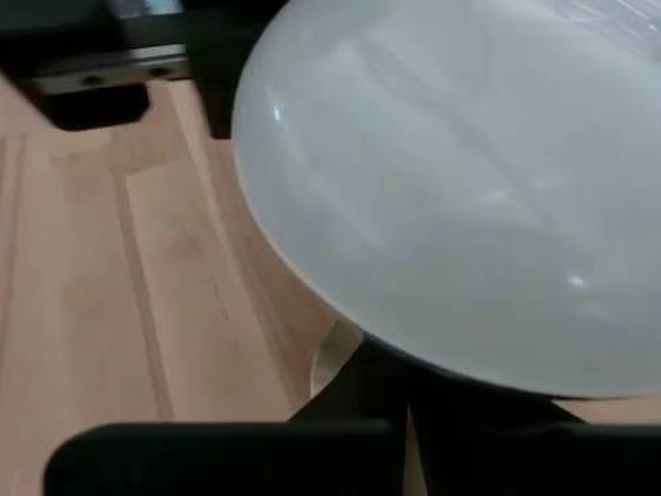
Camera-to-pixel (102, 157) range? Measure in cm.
around 30.6 cm
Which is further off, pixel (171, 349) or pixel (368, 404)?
pixel (171, 349)
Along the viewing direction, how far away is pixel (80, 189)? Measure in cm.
around 29.0 cm
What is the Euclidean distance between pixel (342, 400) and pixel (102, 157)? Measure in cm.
around 29.5 cm
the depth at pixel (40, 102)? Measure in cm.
around 14.5 cm
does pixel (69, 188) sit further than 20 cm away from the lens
yes
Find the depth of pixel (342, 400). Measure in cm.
around 6.6 cm
